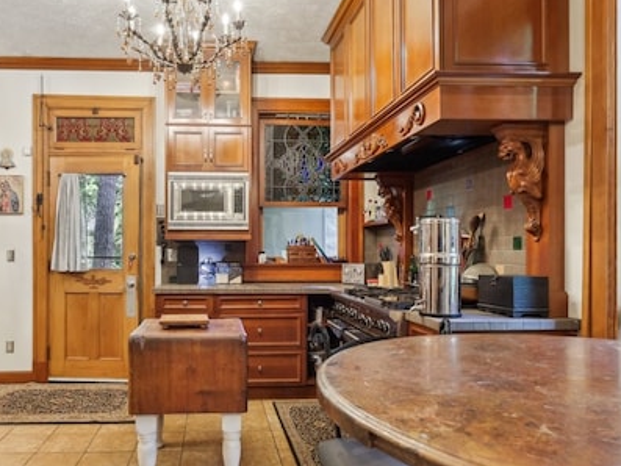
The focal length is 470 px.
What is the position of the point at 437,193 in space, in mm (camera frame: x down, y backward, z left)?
(-269, -3403, -837)

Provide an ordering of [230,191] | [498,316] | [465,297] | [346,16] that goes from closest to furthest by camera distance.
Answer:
1. [498,316]
2. [465,297]
3. [346,16]
4. [230,191]

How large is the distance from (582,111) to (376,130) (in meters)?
1.05

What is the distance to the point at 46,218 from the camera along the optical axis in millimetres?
4010

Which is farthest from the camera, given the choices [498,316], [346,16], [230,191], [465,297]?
[230,191]

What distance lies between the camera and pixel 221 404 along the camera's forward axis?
7.31 ft

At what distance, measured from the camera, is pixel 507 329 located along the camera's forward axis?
6.70 ft

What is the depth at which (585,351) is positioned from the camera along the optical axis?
1.29 meters

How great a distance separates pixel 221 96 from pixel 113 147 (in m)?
1.12

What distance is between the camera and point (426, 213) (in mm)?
3542

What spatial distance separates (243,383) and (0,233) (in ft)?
10.2

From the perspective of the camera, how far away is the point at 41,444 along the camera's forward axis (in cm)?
261

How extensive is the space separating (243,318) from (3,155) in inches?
106

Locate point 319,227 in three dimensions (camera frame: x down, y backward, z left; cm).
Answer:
(-5, -470, -6)

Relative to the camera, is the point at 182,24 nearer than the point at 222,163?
Yes

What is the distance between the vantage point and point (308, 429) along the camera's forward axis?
3.11 metres

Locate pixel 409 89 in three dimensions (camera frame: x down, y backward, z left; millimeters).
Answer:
(-688, -2392, -453)

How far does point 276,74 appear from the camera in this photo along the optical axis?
450 cm

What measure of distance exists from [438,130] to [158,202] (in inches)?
108

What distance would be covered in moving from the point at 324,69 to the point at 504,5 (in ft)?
8.28

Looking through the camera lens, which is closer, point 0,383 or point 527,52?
point 527,52

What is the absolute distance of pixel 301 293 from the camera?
3766 mm

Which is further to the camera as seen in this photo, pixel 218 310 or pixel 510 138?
pixel 218 310
